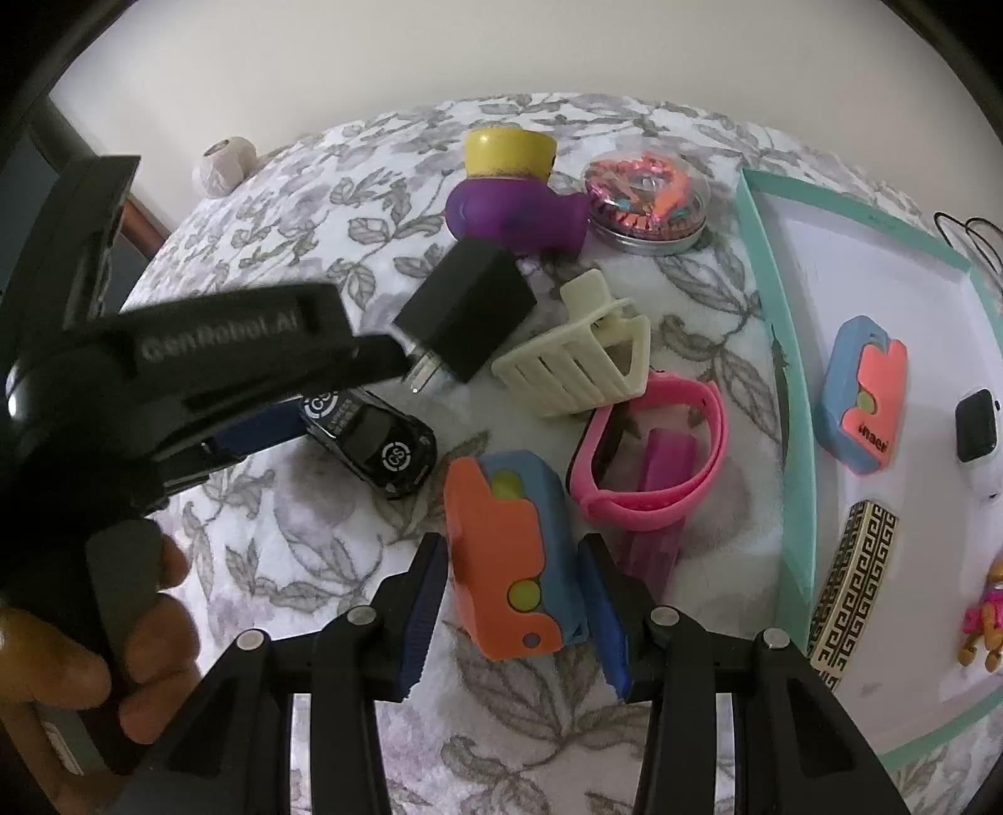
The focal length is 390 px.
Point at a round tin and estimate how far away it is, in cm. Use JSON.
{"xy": [646, 200], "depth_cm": 15.7}
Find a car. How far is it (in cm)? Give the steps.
Position in the image: (370, 438)
Endpoints: (345, 465), (390, 405)
Span in the image = √((390 − 345)² + (465 − 405)²) = 75 px
Actual span ≈ 3.0 cm
Distance = focal length × actual span ÷ span in the image = 390 × 3.0 ÷ 75 = 15.6 cm
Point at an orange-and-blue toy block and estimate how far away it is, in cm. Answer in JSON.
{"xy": [508, 552], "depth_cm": 11.9}
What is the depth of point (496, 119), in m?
0.261
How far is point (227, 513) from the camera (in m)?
0.176
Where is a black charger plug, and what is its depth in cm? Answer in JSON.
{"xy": [467, 313], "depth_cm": 14.0}
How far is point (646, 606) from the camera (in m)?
0.084
